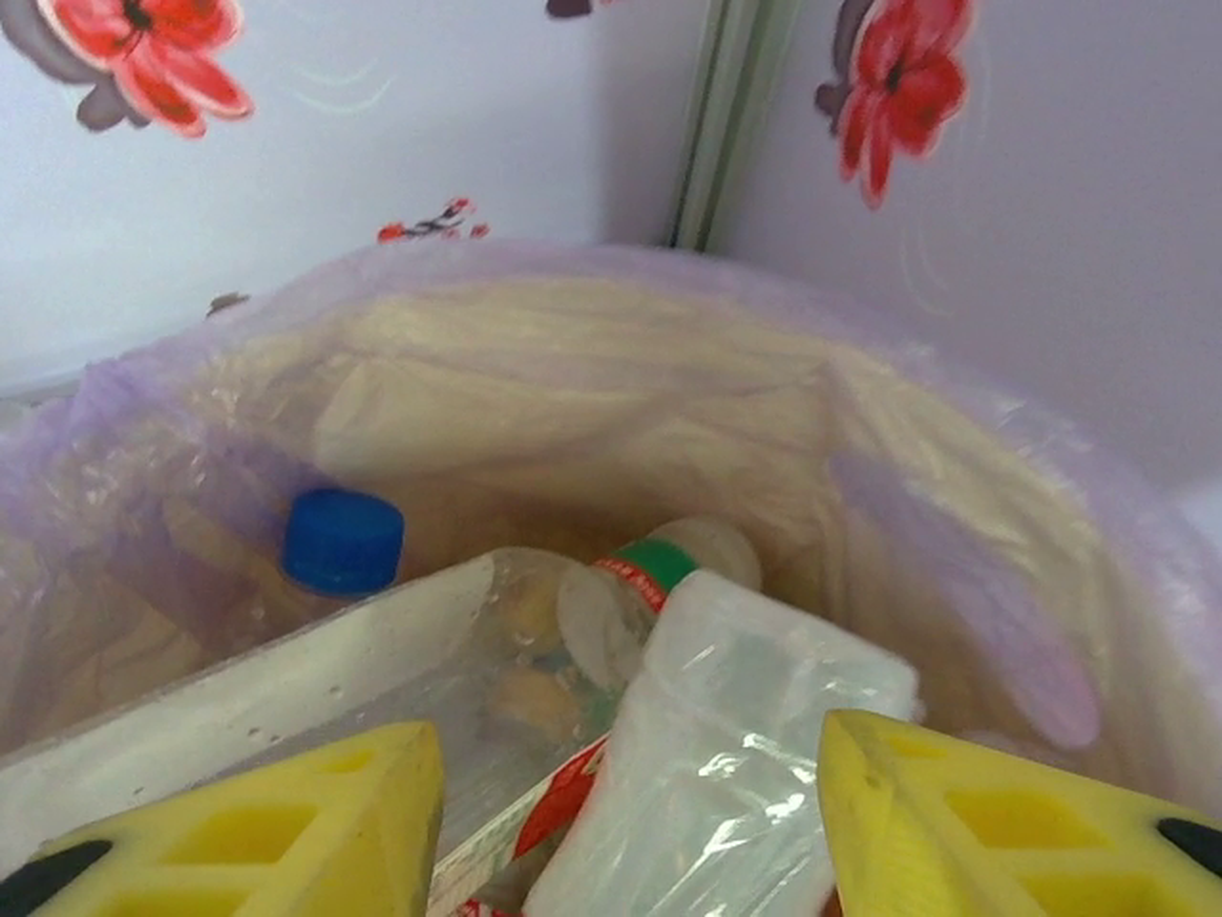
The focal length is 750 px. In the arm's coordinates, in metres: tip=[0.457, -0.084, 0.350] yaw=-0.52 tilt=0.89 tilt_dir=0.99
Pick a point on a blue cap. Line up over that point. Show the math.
Blue cap: pixel (346, 541)
Going straight down, the gripper lands at: (610, 777)
Gap right in the image ≈ -0.067 m
Gap up in the image ≈ 0.059 m
Image right, in the arm's axes = (cos(yaw), sin(yaw)) = (cos(-0.52), sin(-0.52)) = (0.868, -0.497)
Image up, in the arm's axes = (-sin(yaw), cos(yaw)) = (0.497, 0.868)
Move = gap right × image right + gap up × image up = -0.067 × (0.868, -0.497) + 0.059 × (0.497, 0.868) = (-0.029, 0.085) m
New position = tip + move = (0.457, -0.084) + (-0.029, 0.085) = (0.428, 0.001) m
Length of the move = √((-0.029)² + 0.085²) = 0.090 m
Lined up before the move (within 0.02 m)? 0.090 ≥ 0.02, so no
